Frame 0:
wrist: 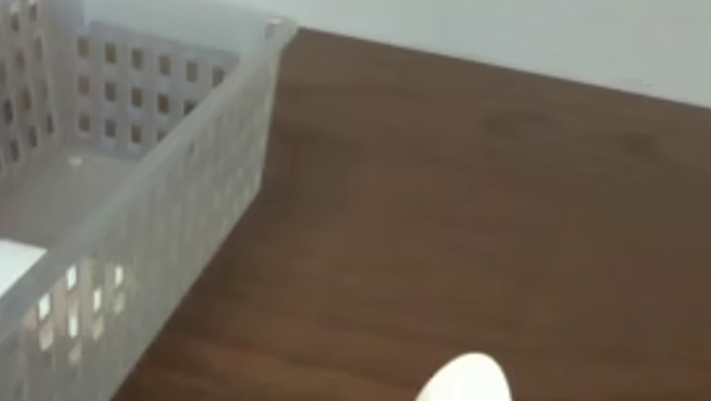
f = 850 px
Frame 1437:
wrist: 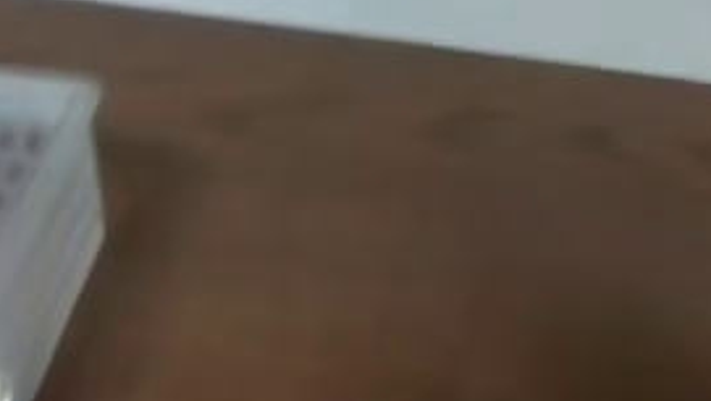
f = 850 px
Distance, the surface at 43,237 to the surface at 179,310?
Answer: 7.8 centimeters
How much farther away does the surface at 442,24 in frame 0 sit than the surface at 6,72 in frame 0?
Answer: 19.4 centimeters
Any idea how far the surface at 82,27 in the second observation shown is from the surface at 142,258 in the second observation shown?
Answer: 22.1 centimeters
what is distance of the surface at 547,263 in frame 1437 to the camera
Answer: 45.5 centimeters
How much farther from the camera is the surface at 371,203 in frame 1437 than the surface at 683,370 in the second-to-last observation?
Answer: 12.8 centimeters
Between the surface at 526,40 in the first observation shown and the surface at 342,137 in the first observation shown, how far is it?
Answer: 18.0 centimeters
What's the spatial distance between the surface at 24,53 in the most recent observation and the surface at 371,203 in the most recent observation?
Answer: 25.7 centimeters
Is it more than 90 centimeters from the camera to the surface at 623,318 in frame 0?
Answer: No
